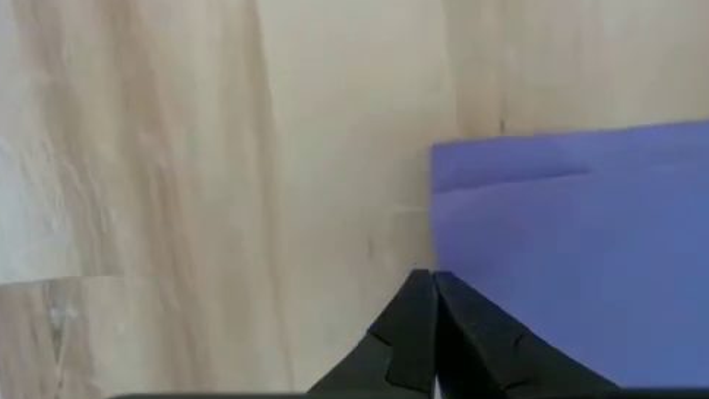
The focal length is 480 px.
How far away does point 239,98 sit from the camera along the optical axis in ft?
0.404

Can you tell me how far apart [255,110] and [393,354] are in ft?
0.254

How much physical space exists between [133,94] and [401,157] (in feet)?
0.230

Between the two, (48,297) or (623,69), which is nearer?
(623,69)

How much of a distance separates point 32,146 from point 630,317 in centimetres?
16.1

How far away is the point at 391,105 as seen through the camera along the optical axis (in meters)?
0.118

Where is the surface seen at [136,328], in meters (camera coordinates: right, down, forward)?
(-0.059, 0.035, 0.133)

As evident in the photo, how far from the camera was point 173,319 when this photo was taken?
0.430 ft

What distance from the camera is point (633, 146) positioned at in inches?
4.28

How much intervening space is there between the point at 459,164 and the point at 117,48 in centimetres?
9.1

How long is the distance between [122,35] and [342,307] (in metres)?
0.089

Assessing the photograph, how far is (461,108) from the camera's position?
115 millimetres

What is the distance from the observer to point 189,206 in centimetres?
12.7

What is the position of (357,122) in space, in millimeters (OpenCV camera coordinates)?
(1, -19, 119)

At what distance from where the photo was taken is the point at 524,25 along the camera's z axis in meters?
0.111

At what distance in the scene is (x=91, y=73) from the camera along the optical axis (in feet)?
0.420

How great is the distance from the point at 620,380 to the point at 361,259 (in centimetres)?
7.3

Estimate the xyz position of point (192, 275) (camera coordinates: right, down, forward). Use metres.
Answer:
(-0.043, 0.020, 0.129)

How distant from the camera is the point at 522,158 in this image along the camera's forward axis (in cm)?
11.2

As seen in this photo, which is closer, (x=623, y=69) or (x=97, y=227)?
(x=623, y=69)
